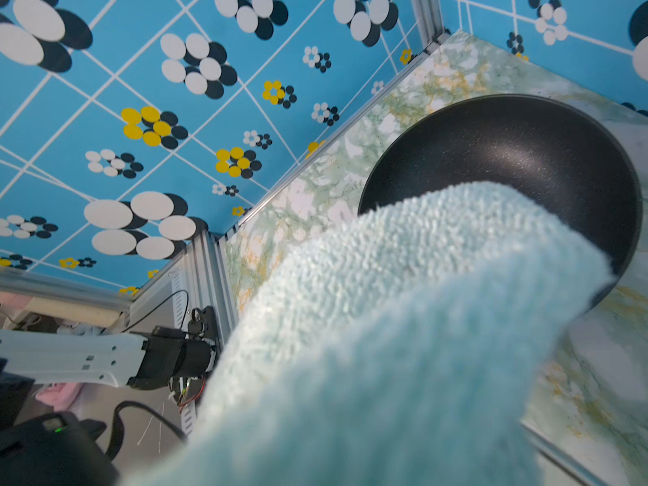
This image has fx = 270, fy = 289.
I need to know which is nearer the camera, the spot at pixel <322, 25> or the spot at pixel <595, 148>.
The spot at pixel <595, 148>.
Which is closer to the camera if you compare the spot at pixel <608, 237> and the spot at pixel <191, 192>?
The spot at pixel <608, 237>.
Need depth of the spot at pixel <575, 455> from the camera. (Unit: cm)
Roughly 25.2 cm.
